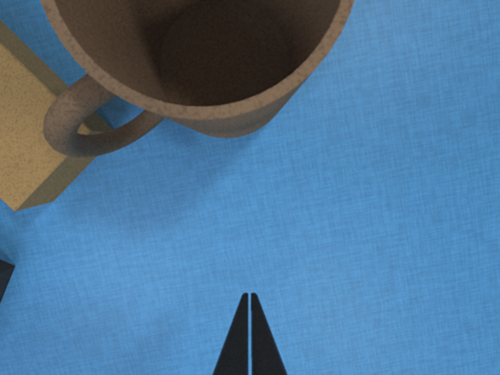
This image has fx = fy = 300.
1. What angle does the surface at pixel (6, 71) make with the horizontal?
0°.
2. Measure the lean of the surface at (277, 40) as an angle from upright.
89°.
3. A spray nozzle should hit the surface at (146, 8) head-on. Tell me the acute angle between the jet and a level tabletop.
0°.
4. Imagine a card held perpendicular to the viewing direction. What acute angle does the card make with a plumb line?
83°.
